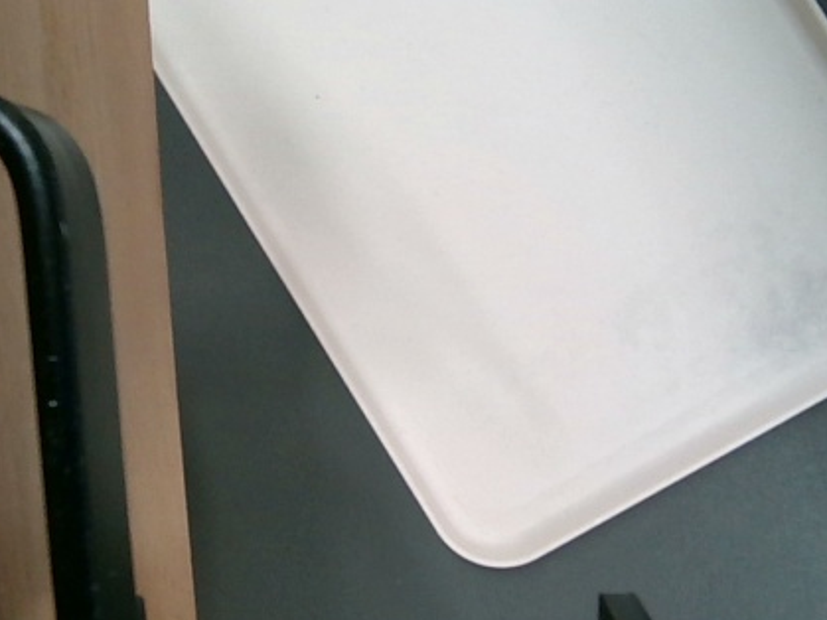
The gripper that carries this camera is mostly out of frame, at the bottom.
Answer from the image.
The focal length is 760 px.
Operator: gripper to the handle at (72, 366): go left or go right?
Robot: left
